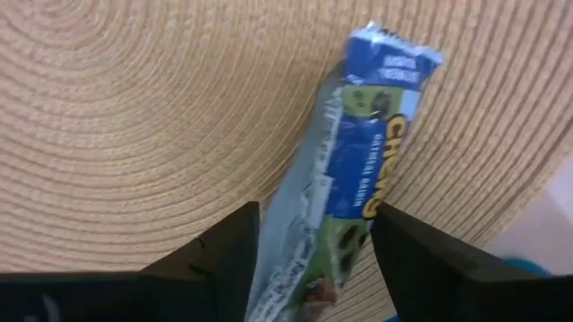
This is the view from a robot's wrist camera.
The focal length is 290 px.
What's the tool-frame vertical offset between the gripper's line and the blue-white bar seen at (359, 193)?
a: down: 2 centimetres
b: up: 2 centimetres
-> b
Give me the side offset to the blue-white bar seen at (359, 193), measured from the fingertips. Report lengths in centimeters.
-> right: 1 centimetre
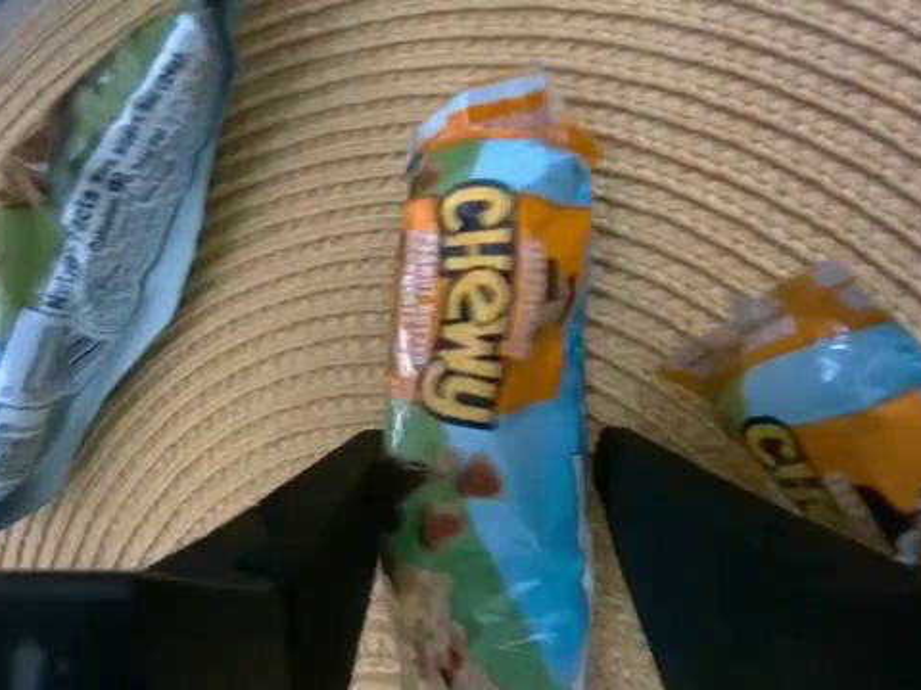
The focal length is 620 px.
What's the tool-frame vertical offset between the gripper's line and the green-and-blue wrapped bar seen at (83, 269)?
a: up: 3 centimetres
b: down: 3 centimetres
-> a
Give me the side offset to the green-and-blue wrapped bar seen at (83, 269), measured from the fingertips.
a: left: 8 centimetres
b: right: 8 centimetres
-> a
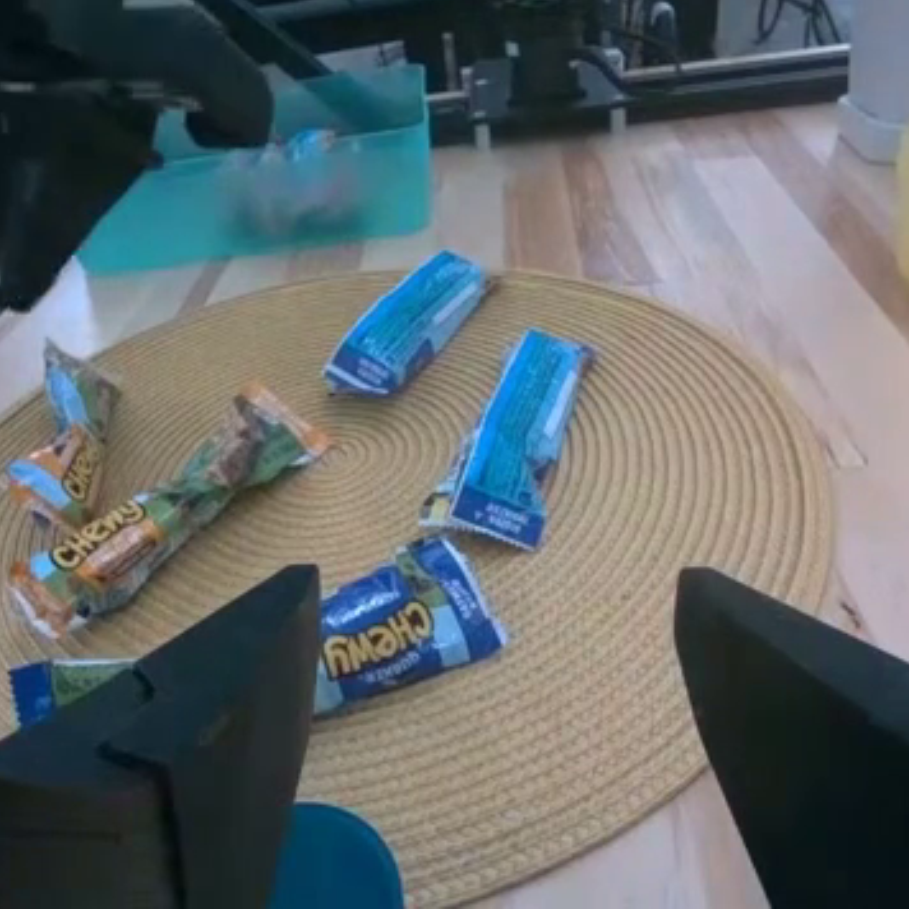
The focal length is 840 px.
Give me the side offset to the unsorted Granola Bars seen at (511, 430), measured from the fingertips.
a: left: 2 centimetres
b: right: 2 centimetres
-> b
